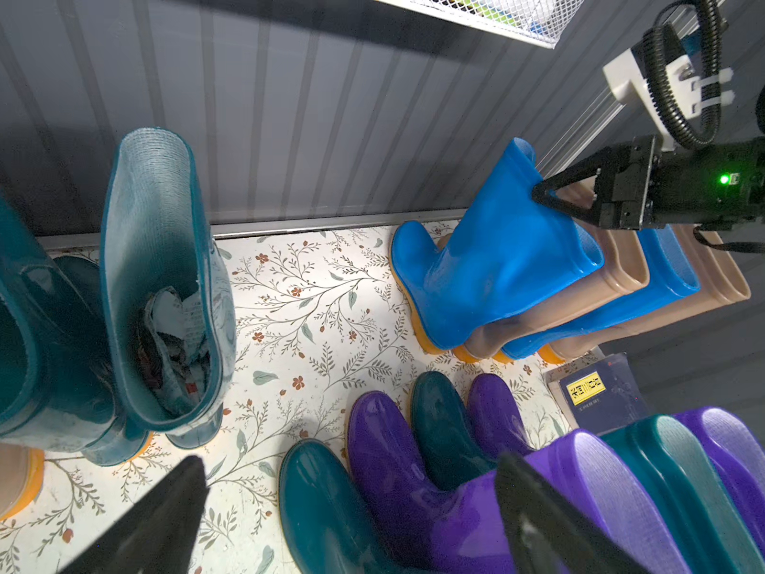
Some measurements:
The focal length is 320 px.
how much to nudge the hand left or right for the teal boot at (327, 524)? Left by 20mm
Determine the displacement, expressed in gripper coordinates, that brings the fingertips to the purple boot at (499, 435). Right by 197mm, then down by 262mm, then forward by 228mm
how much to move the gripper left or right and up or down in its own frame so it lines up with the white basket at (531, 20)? Right by 175mm, then up by 161mm
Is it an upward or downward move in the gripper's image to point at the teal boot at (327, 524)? Down
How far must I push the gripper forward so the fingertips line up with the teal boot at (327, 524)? 117mm
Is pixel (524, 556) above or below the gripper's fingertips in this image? Below
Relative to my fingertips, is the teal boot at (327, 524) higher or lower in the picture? Lower
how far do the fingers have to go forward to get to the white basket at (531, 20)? 317mm
